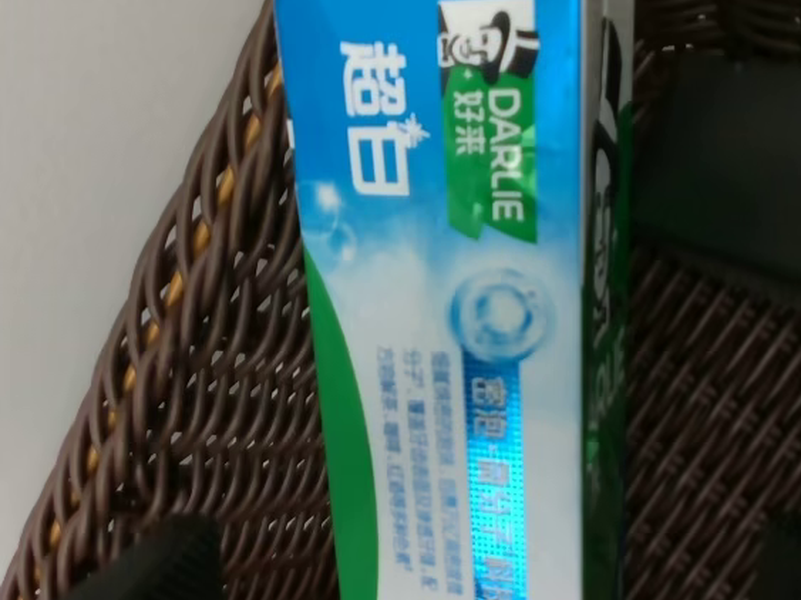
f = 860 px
Homework: given the wrist camera view, must the robot's hand move up or down to point directly at the blue-green toothpaste box at (455, 313)? Answer: up
Along the direction of approach, how far does the blue-green toothpaste box at (455, 313) lie ahead of the tips? Answer: 1.1 centimeters
Compute the lateral displacement of the dark olive-brown basket at (185, 387) from the center of the fingertips. Answer: left: 6.2 centimeters
How far does the blue-green toothpaste box at (455, 313) sit to either side of the jaws? Answer: left: 0.5 centimeters
